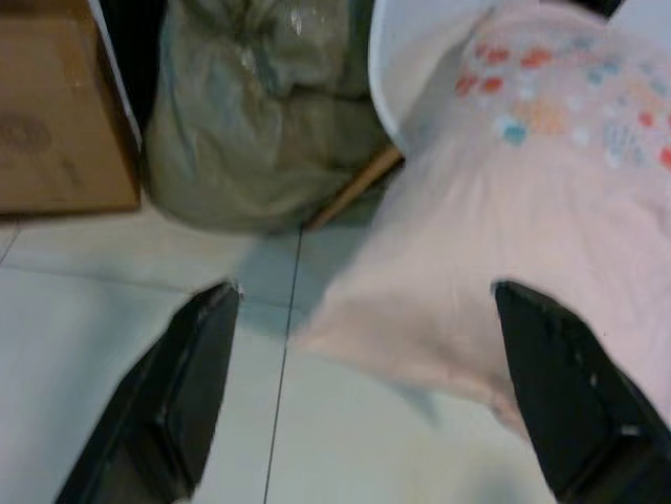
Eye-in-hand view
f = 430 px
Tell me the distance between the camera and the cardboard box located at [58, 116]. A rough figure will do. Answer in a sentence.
The depth is 30 in.

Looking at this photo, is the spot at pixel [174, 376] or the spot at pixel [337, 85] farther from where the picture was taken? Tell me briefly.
Probably the spot at pixel [337, 85].

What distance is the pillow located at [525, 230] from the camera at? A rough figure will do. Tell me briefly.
16 in from the camera.

